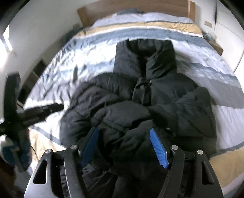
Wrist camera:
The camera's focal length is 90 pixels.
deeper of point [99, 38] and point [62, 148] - Point [99, 38]
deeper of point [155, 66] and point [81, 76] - Point [81, 76]
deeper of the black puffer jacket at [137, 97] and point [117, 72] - Point [117, 72]
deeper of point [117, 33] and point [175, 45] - Point [117, 33]
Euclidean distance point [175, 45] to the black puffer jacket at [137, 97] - 0.513m
